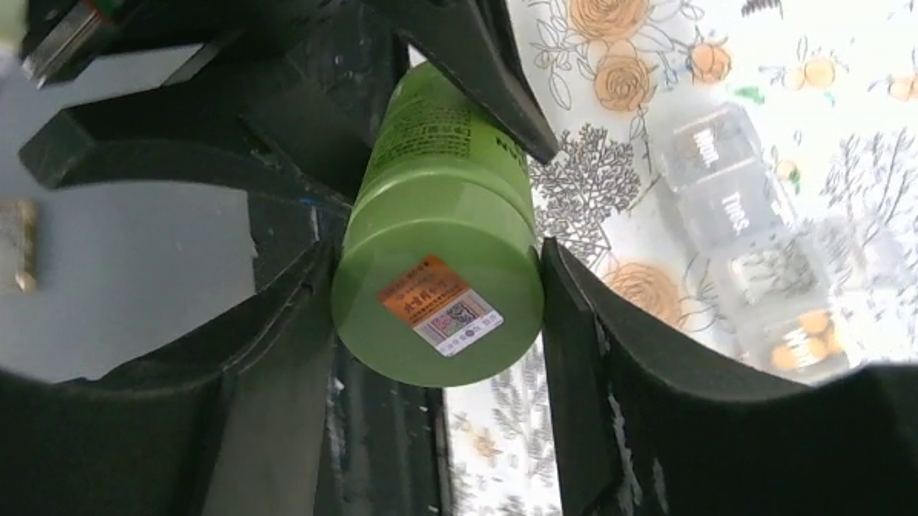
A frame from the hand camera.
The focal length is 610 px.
Prompt: gap between jaw tips and the green pill bottle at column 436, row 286 (mm)?
Response: 18 mm

